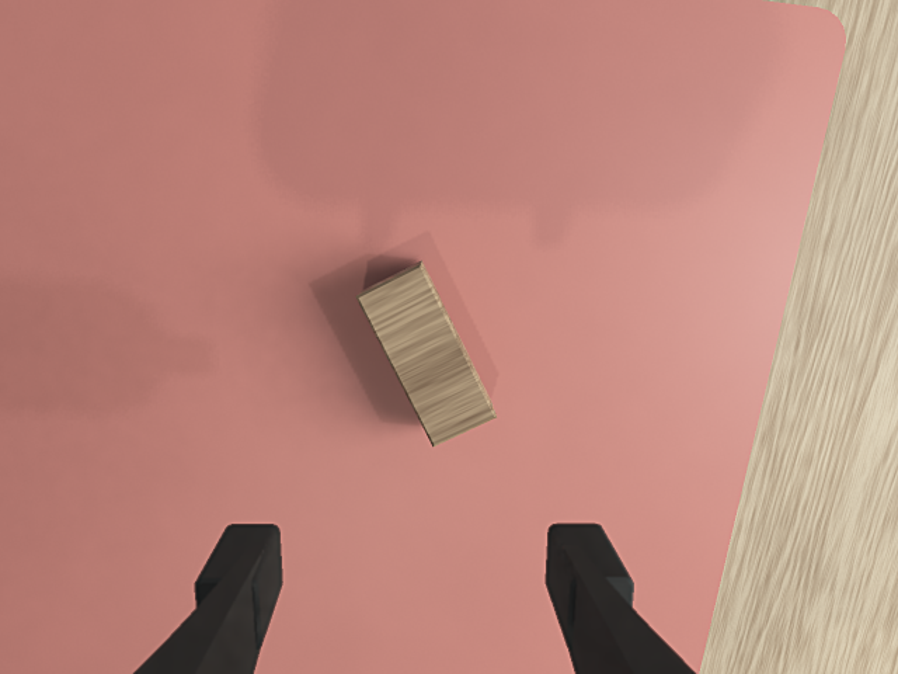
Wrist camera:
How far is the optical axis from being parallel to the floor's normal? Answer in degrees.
~10 deg

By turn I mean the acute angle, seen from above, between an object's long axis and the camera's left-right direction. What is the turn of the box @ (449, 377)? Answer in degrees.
~64 deg

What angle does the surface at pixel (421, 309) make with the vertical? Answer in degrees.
~90 deg

